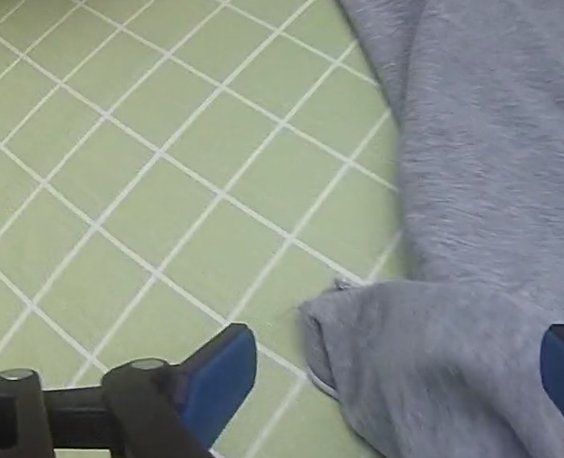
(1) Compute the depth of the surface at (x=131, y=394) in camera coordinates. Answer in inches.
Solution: roughly 3.7 in
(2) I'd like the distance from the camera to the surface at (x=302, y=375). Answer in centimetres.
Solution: roughly 23.3 cm
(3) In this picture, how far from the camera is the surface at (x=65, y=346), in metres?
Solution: roughly 0.241 m
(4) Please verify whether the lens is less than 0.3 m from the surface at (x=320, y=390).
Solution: yes
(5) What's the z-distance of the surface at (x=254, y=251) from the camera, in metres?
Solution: roughly 0.255 m
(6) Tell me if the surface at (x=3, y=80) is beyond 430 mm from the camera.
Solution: no
